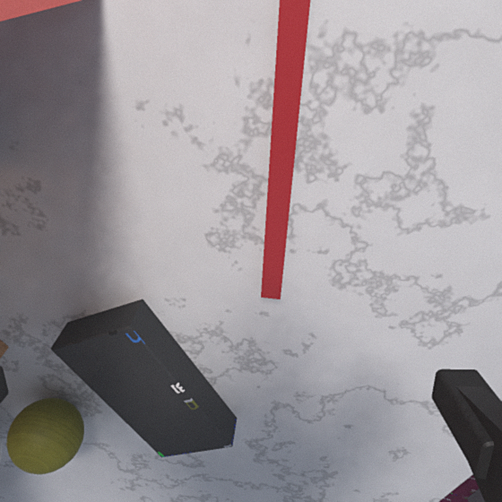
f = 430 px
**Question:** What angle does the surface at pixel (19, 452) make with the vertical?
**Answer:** 56 deg.

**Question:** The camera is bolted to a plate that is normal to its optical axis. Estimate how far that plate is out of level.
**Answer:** 37 deg.

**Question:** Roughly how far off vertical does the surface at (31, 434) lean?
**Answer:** 28 deg.

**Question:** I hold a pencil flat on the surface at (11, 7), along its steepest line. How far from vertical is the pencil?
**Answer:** 0 deg.

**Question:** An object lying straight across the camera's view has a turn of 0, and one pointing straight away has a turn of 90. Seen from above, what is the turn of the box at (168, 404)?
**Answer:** 64 deg.

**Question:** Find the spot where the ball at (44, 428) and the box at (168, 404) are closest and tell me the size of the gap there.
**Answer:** 0.035m.

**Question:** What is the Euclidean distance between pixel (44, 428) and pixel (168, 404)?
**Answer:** 0.077m.

